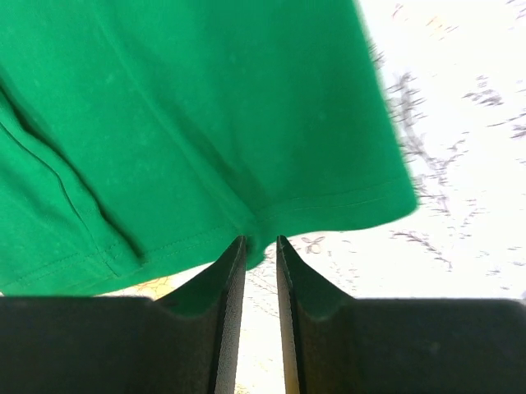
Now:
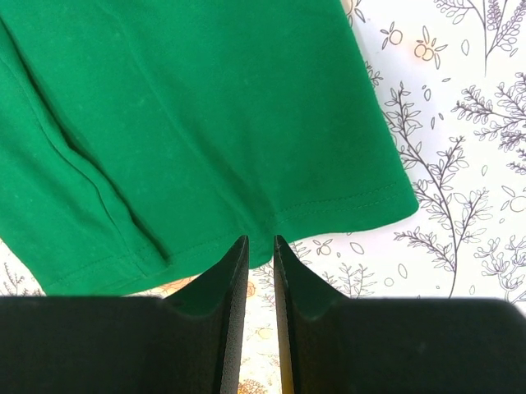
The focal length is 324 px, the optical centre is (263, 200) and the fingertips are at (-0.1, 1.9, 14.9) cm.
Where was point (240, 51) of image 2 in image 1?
[226, 21]
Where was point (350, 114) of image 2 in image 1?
[349, 100]
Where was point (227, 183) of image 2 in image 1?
[210, 174]
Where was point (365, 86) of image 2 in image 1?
[365, 69]
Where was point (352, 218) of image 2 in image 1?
[349, 216]
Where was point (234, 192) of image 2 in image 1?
[217, 185]
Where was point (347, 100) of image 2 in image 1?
[346, 84]
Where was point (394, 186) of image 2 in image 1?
[393, 182]
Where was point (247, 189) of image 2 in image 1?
[234, 181]
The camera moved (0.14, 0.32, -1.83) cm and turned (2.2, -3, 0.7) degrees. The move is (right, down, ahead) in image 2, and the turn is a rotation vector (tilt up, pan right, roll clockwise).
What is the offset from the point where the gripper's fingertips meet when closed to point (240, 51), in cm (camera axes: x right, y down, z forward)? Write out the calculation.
Match in image 1: (226, 21)
Lens distortion: small
With the camera's turn undone = (226, 21) rotated by (-2.2, 3, -0.7) degrees = (242, 38)
Disparity in y = 38 − 51 = -13 px
Pixels from centre = 38 − 200 = -162 px
Depth = (focal length × move down − pixels from centre × move ahead) ÷ disparity = (324 × 0.32 − (-162) × (-1.83)) ÷ (-13) = (103.68 − 296.46) ÷ (-13) = -192.78 ÷ (-13) = 14.8 cm
Right of the camera = (x − centre x) × depth ÷ focal length = (240 − 263) × 14.8 ÷ 324 = -1.1 cm
Down from the camera = (y − centre y) × depth ÷ focal length = (51 − 200) × 14.8 ÷ 324 = -6.8 cm
Offset = (right, down, depth) − fingertips = (-1.1, -6.8, 14.8) − (-0.1, 1.9, 14.9) = (-1.0, -8.7, -0.1) cm
Is that point where the fingertips would close? no
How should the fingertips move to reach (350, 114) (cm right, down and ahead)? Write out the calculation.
Match in image 1: (349, 100)
Lens distortion: small
With the camera's turn undone = (349, 100) rotated by (-2.2, 3, -0.7) degrees = (365, 111)
Disparity in x = 365 − 350 = 15 px
Pixels from centre = 365 − 263 = 102 px
Depth = (focal length × move right − pixels from centre × move ahead) ÷ disparity = (324 × 0.14 − 102 × (-1.83)) ÷ 15 = (45.36 − (-186.66)) ÷ 15 = 232.02 ÷ 15 = 15.5 cm
Right of the camera = (x − centre x) × depth ÷ focal length = (350 − 263) × 15.5 ÷ 324 = 4.2 cm
Down from the camera = (y − centre y) × depth ÷ focal length = (114 − 200) × 15.5 ÷ 324 = -4.1 cm
Offset = (right, down, depth) − fingertips = (4.2, -4.1, 15.5) − (-0.1, 1.9, 14.9) = (4.3, -6.0, 0.6) cm
Is that point where the fingertips would close? no
